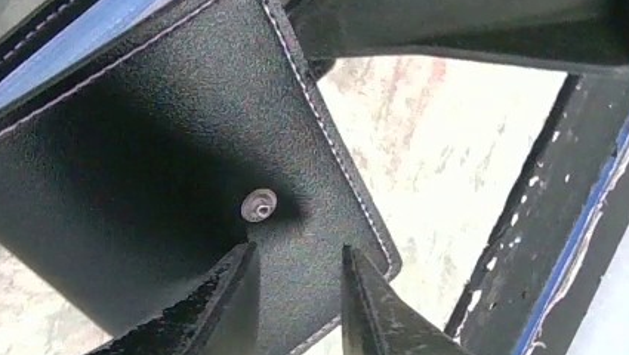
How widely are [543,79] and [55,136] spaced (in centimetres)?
21.0

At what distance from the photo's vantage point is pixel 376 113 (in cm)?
21.2

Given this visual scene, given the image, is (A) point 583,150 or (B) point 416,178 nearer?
(B) point 416,178

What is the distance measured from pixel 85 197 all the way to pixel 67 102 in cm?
2.1

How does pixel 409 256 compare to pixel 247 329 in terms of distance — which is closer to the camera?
pixel 247 329

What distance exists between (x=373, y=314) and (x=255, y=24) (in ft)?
0.20

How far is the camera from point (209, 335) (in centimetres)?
9.2

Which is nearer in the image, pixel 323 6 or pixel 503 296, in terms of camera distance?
pixel 323 6

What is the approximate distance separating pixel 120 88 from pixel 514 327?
25.8 cm

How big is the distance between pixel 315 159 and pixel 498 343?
20.7 centimetres

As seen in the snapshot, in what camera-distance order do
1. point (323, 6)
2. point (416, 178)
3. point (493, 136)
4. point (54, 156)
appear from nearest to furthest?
point (54, 156) → point (323, 6) → point (416, 178) → point (493, 136)

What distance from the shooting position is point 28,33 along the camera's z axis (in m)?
0.13

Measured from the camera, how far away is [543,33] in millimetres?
148

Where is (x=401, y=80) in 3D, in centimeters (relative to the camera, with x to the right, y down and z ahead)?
(2.9, -3.2, 21.4)

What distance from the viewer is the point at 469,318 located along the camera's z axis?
293 mm

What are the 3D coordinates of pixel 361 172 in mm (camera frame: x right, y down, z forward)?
(16, -2, 217)

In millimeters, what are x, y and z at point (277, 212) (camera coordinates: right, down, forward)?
(-9, 8, 152)

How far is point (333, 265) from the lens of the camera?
170 millimetres

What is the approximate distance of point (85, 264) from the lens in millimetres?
136

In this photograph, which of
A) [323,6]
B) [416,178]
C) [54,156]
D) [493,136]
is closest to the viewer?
[54,156]

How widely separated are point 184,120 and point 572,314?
293 mm

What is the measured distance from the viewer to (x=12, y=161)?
0.12 m

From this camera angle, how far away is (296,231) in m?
0.16
